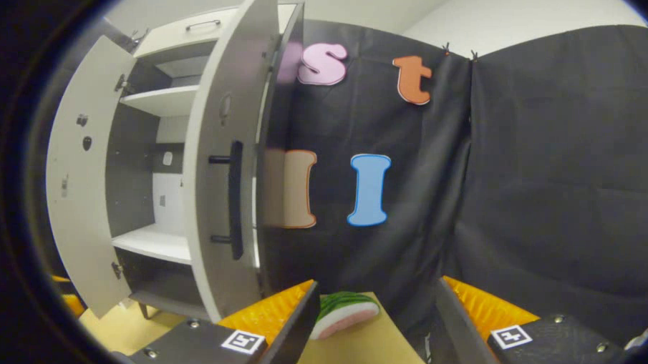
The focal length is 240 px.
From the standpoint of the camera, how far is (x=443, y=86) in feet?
2.737

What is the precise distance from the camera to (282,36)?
435 mm

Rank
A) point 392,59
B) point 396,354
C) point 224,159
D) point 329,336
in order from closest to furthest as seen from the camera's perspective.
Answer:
1. point 224,159
2. point 396,354
3. point 329,336
4. point 392,59

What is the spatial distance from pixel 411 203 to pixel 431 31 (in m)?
1.790

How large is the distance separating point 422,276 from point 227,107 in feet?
3.415

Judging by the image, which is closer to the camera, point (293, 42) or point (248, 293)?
point (248, 293)

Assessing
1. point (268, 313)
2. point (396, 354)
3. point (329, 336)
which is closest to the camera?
point (268, 313)

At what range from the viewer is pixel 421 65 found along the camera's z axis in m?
0.826

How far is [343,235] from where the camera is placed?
847 mm

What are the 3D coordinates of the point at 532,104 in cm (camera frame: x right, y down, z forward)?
(75.6, -35.7, 54.4)

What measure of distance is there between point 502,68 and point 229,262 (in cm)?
121.4

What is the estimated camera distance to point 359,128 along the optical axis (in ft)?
2.678

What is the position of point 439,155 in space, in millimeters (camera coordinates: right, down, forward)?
(463, -127, 838)

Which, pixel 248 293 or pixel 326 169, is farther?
pixel 326 169

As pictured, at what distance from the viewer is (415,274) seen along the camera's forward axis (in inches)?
34.71

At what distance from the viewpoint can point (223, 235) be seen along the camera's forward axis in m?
0.272

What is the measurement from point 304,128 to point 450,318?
78.1 centimetres

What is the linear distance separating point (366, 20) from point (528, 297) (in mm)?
2893

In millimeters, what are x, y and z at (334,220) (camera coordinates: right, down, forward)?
(37, 162, 838)

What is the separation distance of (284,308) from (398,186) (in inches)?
31.99

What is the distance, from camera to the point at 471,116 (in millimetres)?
848

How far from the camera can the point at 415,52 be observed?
82.9cm

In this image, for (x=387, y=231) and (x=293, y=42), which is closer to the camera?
(x=293, y=42)
